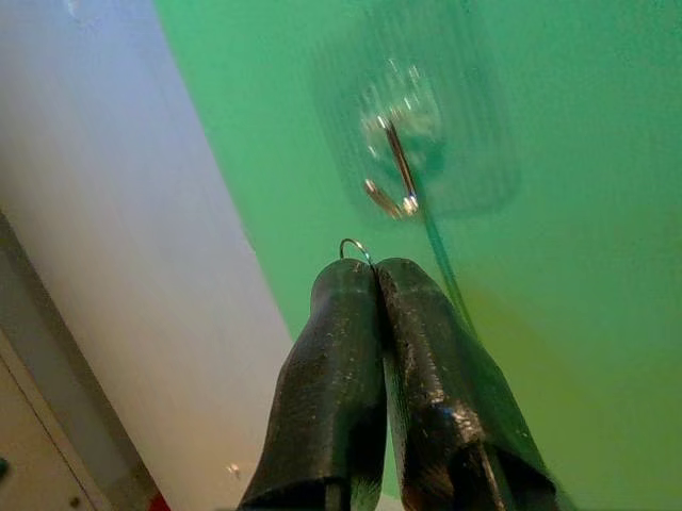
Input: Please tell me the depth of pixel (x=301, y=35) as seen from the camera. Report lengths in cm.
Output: ~12.3cm
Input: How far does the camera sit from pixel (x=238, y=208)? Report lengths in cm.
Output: ~18.9cm
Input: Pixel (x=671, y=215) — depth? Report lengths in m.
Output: ~0.081m
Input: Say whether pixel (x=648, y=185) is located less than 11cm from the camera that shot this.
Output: yes
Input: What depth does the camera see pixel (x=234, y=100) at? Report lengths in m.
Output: ~0.157m
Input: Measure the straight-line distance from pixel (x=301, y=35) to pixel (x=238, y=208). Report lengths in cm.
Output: ~8.6cm
